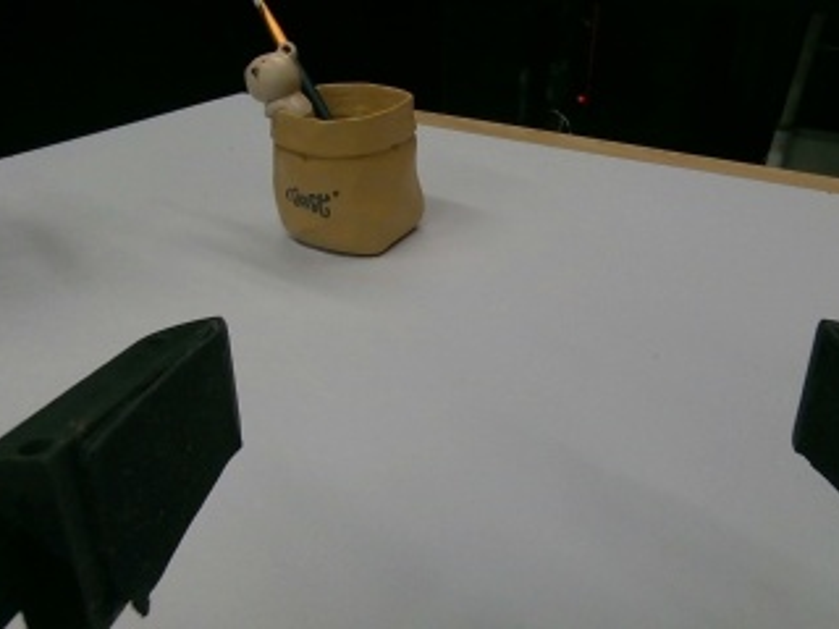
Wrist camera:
**Ignore everything else; how wide is the tan pouch-shaped holder?**
I'd say 74 mm.

